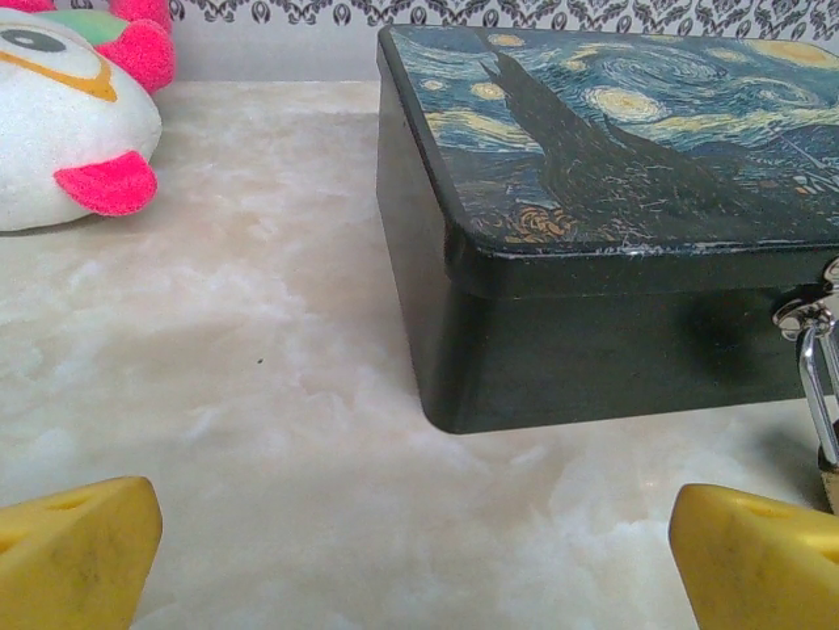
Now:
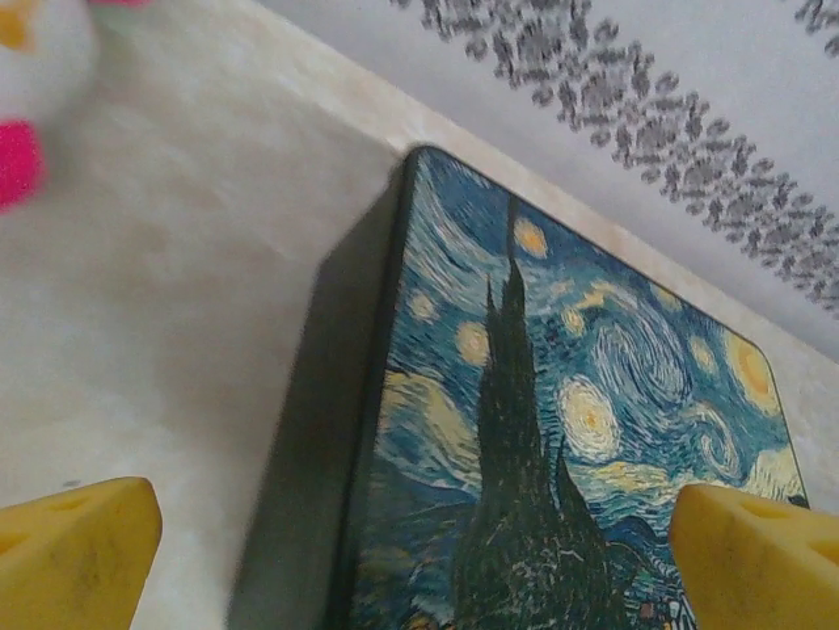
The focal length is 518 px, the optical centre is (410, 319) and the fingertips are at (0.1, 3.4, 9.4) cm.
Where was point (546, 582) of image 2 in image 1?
[641, 183]
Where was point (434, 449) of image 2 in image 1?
[487, 138]
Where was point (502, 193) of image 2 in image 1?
[467, 28]
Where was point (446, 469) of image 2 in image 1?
[504, 144]
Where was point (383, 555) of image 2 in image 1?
[474, 185]
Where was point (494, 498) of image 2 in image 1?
[559, 151]
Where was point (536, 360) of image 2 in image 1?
[551, 87]
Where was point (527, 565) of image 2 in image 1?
[615, 177]
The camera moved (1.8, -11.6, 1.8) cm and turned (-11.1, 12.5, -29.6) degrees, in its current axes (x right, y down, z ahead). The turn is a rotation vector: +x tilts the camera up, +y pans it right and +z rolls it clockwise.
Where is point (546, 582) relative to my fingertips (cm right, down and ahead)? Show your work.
In image 1: (641, 183)
Lens distortion: small
Without the rotation = (641, 183) rotated by (11.1, -12.5, 29.6) degrees = (587, 193)
Parallax in y = 193 - 582 = -389 px
Pixels from centre = 193 - 319 = -126 px
Depth = (focal length * move down - pixels from centre * move ahead) / parallax = (518 * (-11.6) - (-126) * 1.8) / (-389) = (-6008.8 - (-226.8)) / (-389) = -5782 / (-389) = 14.9 cm
Right of the camera = (x - centre x) * depth / focal length = (546 - 410) * 14.9 / 518 = 3.9 cm
Down from the camera = (y - centre y) * depth / focal length = (582 - 319) * 14.9 / 518 = 7.6 cm
Offset = (right, down, depth) - fingertips = (3.9, 7.6, 14.9) - (0.1, 3.4, 9.4) = (3.8, 4.2, 5.5) cm
Is that point where the fingertips would close? no
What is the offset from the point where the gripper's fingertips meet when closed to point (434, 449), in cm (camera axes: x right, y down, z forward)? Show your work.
In image 1: (487, 138)
Lens distortion: small
Without the rotation = (487, 138) rotated by (11.1, -12.5, 29.6) degrees = (490, 66)
Parallax in y = 66 - 449 = -383 px
Pixels from centre = 66 - 319 = -253 px
Depth = (focal length * move down - pixels from centre * move ahead) / parallax = (518 * (-11.6) - (-253) * 1.8) / (-383) = (-6008.8 - (-455.4)) / (-383) = -5553.4 / (-383) = 14.5 cm
Right of the camera = (x - centre x) * depth / focal length = (434 - 410) * 14.5 / 518 = 0.7 cm
Down from the camera = (y - centre y) * depth / focal length = (449 - 319) * 14.5 / 518 = 3.6 cm
Offset = (right, down, depth) - fingertips = (0.7, 3.6, 14.5) - (0.1, 3.4, 9.4) = (0.6, 0.2, 5.1) cm
Is that point where the fingertips would close? no
